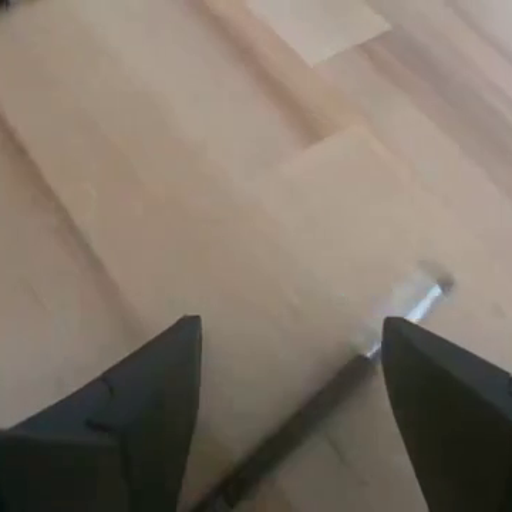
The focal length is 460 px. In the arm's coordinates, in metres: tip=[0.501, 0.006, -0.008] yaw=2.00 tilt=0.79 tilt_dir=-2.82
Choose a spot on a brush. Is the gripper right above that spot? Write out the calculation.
Brush: pixel (371, 354)
Going straight down, the gripper lands at: (292, 341)
Error right in the picture: about 0.020 m
Error up in the picture: about -0.002 m
Picture right, in the arm's axes = (cos(yaw), sin(yaw)) = (cos(2.00), sin(2.00)) = (-0.416, 0.909)
Picture up, in the arm's axes = (-sin(yaw), cos(yaw)) = (-0.909, -0.416)
Move = error right * picture right + error up * picture up = 0.020 * (-0.416, 0.909) + (-0.002) * (-0.909, -0.416) = (-0.007, 0.019) m
Target = tip + move = (0.501, 0.006) + (-0.007, 0.019) = (0.494, 0.025) m
Length of the move = sqrt((-0.007)^2 + 0.019^2) = 0.02025 m
Lined up (within 0.02 m)? 0.02025 >= 0.02, so no
